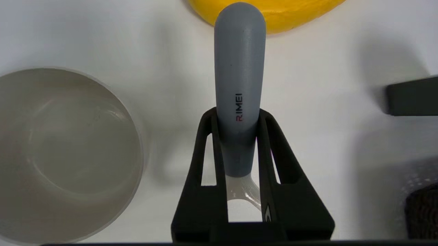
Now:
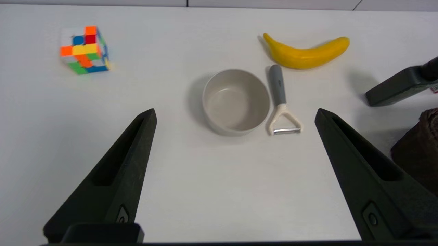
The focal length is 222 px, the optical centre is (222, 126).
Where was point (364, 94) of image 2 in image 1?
[384, 88]
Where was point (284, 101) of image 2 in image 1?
hidden
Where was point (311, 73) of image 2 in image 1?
[283, 43]
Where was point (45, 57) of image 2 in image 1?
out of view
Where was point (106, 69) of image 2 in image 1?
out of view
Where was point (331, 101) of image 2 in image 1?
[314, 106]
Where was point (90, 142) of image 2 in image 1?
out of view
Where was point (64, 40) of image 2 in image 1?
out of view
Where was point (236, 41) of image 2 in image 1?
out of view
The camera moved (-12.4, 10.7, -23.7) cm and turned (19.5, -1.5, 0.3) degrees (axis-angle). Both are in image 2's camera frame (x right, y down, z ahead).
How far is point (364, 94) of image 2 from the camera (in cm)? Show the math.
Match in image 1: (384, 88)
Lens distortion: small
Without the rotation = (384, 88) rotated by (-19.5, 1.5, -0.3) degrees = (393, 163)
Disparity in y = 163 - 94 = 69 px
Pixels from centre = 163 - 126 = 37 px
Depth = (focal length * move down - pixels from centre * move ahead) / disparity = (222 * 10.7 - 37 * (-23.7)) / 69 = (2375.4 - (-876.9)) / 69 = 3252.3 / 69 = 47.1 cm
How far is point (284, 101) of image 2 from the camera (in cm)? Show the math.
Match in image 1: hidden, so can't triangulate
Estimated depth ~ 41.9 cm
